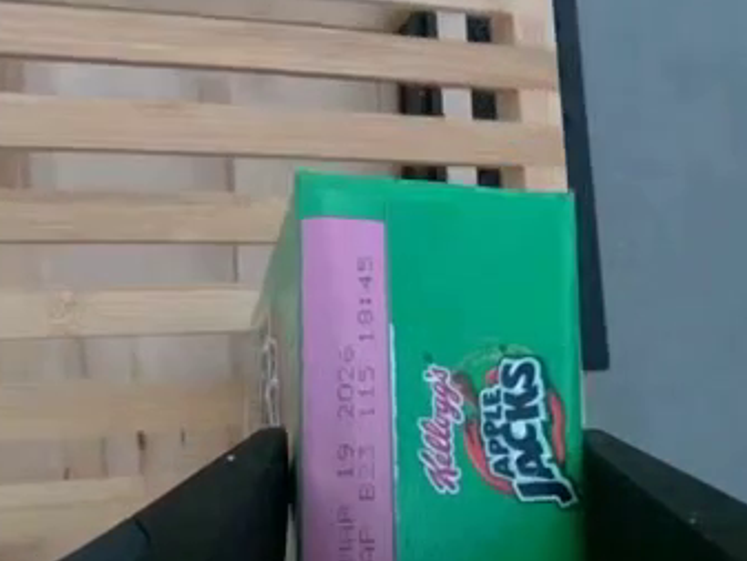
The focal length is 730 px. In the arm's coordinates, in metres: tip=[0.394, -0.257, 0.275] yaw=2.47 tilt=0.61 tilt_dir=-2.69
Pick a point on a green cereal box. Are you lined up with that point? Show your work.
Green cereal box: at (417, 311)
Going straight down, the gripper lands at: (435, 462)
Error right in the picture ≈ -0.009 m
Error up in the picture ≈ 0.020 m
Picture right, in the arm's axes = (cos(yaw), sin(yaw)) = (cos(2.47), sin(2.47)) = (-0.783, 0.622)
Picture up, in the arm's axes = (-sin(yaw), cos(yaw)) = (-0.622, -0.783)
Move = error right · picture right + error up · picture up = -0.009 · (-0.783, 0.622) + 0.020 · (-0.622, -0.783) = (-0.005, -0.021) m
Goal = tip + move = (0.394, -0.257) + (-0.005, -0.021) = (0.389, -0.278) m
Length of the move = √((-0.005)² + (-0.021)²) = 0.022 m
Lined up (within 0.02 m)? 0.022 ≥ 0.02, so no
